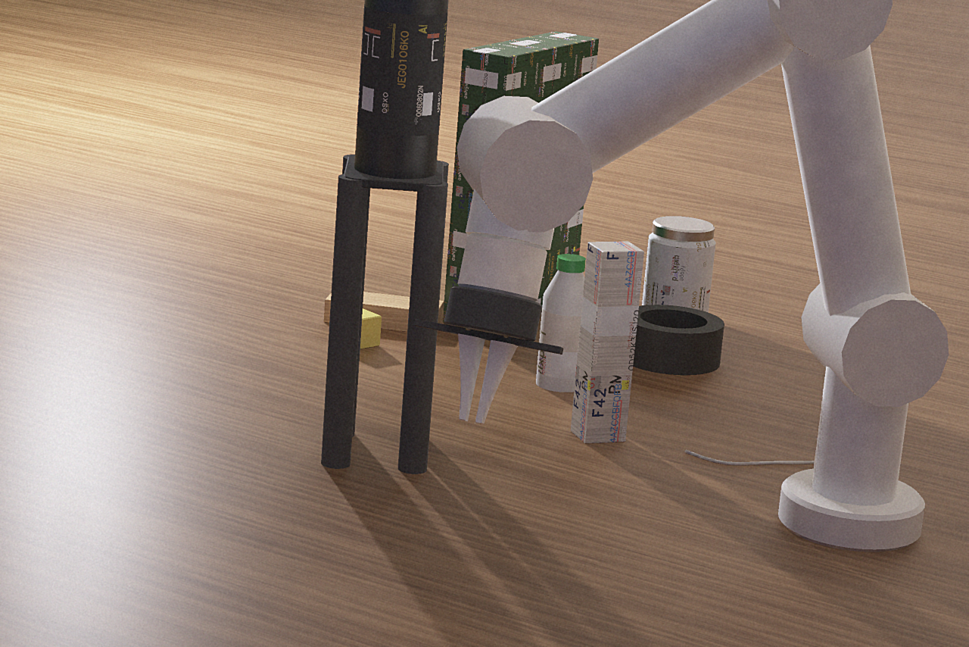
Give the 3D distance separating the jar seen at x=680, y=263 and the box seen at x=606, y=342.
approx. 0.45 m

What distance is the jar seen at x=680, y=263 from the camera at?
approx. 2.64 m

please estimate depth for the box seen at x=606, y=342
approx. 2.21 m

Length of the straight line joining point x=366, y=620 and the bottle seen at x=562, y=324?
approx. 0.66 m

